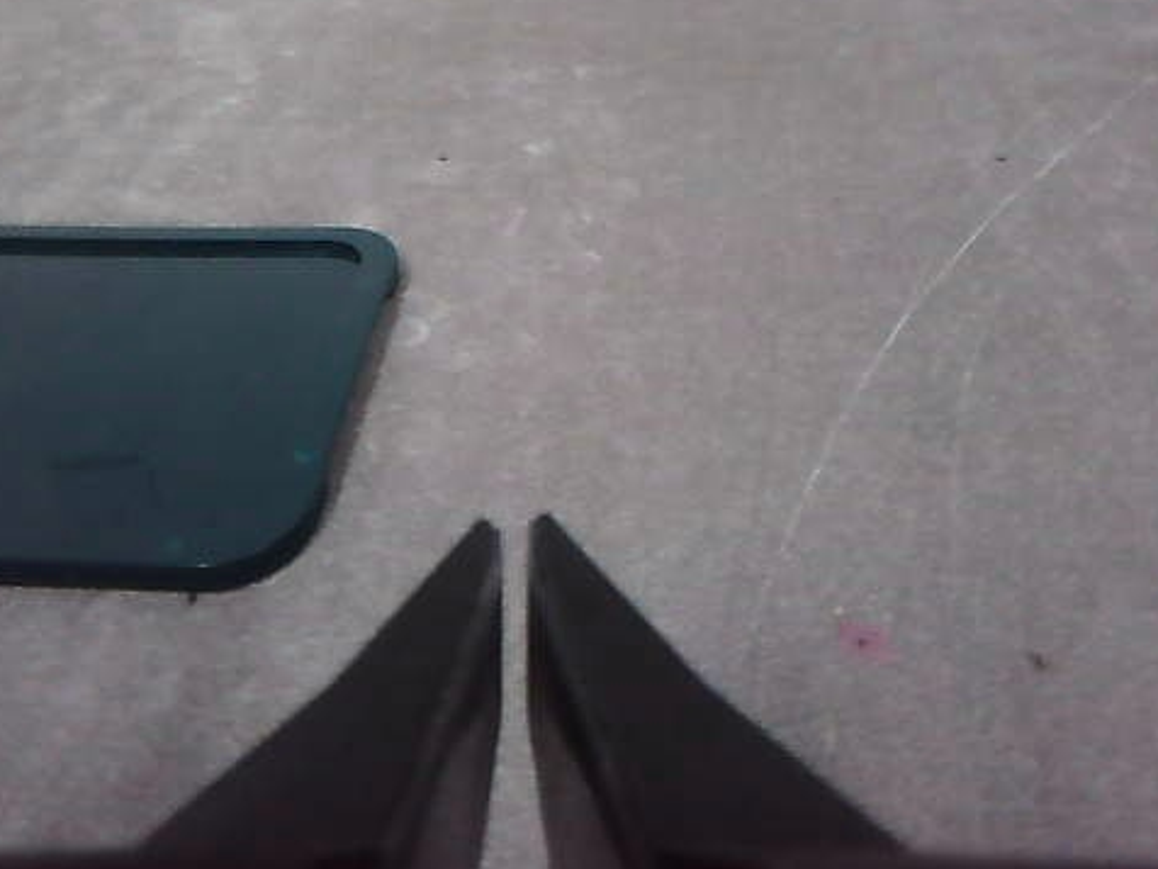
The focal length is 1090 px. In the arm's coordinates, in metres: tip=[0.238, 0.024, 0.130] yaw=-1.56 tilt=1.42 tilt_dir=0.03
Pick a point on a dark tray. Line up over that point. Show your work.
Dark tray: pixel (1, 405)
Where the gripper would land: below the picture
Offset right in the picture ≈ -0.162 m
Offset up in the picture ≈ 0.179 m
Picture right, in the arm's axes = (cos(yaw), sin(yaw)) = (cos(-1.56), sin(-1.56)) = (0.011, -1.000)
Picture up, in the arm's axes = (-sin(yaw), cos(yaw)) = (1.000, 0.011)
Move = offset right × picture right + offset up × picture up = -0.162 × (0.011, -1.000) + 0.179 × (1.000, 0.011) = (0.177, 0.164) m
New position = tip + move = (0.238, 0.024) + (0.177, 0.164) = (0.415, 0.188) m
Distance to move = √(0.177² + 0.164²) = 0.241 m
Already lined up (within 0.02 m)? 0.241 ≥ 0.02, so no
